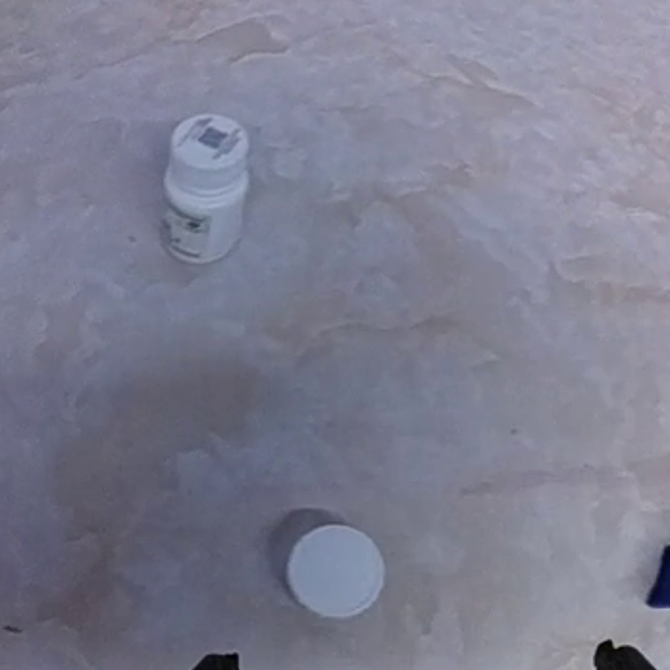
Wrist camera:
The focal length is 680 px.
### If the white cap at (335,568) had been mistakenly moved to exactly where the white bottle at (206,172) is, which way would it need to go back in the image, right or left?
right

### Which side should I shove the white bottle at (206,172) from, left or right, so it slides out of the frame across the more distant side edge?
left

